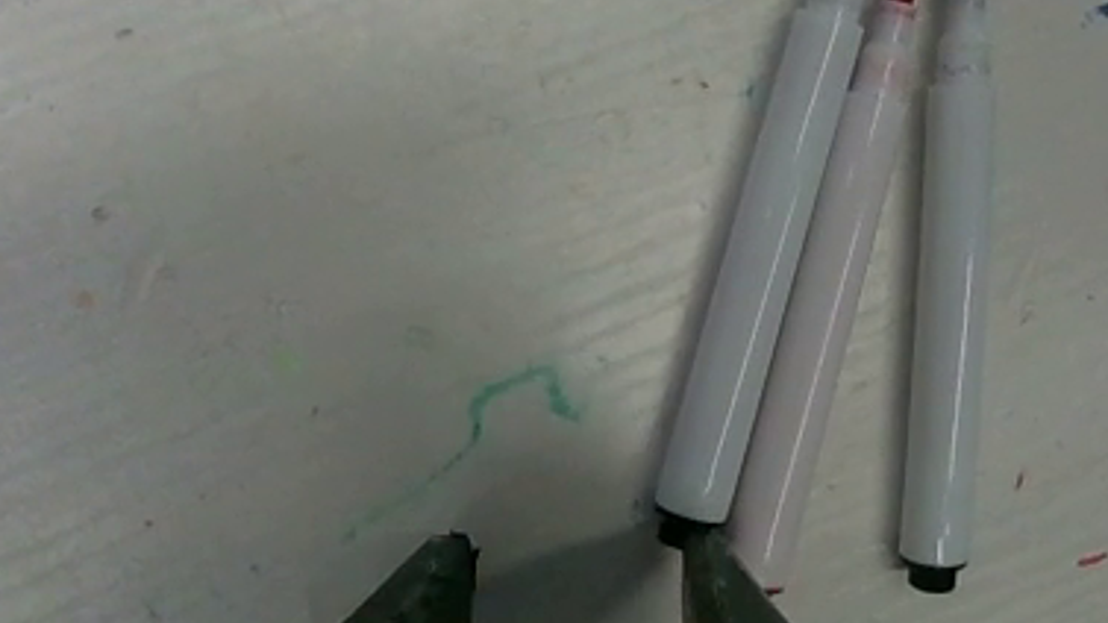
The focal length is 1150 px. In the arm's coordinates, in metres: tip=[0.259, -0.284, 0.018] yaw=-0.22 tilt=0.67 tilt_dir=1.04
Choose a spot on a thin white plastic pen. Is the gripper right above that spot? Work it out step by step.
Thin white plastic pen: pixel (706, 448)
Going straight down, the gripper lands at: (581, 536)
Offset right in the image ≈ 0.016 m
Offset up in the image ≈ 0.012 m
Image right, in the arm's axes = (cos(yaw), sin(yaw)) = (cos(-0.22), sin(-0.22)) = (0.976, -0.218)
Image up, in the arm's axes = (-sin(yaw), cos(yaw)) = (0.218, 0.976)
Move = offset right × image right + offset up × image up = 0.016 × (0.976, -0.218) + 0.012 × (0.218, 0.976) = (0.018, 0.008) m
New position = tip + move = (0.259, -0.284) + (0.018, 0.008) = (0.277, -0.276) m
Length of the move = √(0.018² + 0.008²) = 0.01970 m
Lined up (within 0.02 m)? 0.01970 < 0.02, so yes
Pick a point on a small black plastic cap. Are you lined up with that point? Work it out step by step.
Small black plastic cap: pixel (936, 580)
Going straight down, the gripper lands at: (581, 536)
Offset right in the image ≈ 0.050 m
Offset up in the image ≈ -0.009 m
Image right, in the arm's axes = (cos(yaw), sin(yaw)) = (cos(-0.22), sin(-0.22)) = (0.976, -0.218)
Image up, in the arm's axes = (-sin(yaw), cos(yaw)) = (0.218, 0.976)
Move = offset right × image right + offset up × image up = 0.050 × (0.976, -0.218) + (-0.009) × (0.218, 0.976) = (0.047, -0.020) m
New position = tip + move = (0.259, -0.284) + (0.047, -0.020) = (0.306, -0.304) m
Length of the move = √(0.047² + (-0.020)²) = 0.051 m
Lined up (within 0.02 m)? 0.051 ≥ 0.02, so no
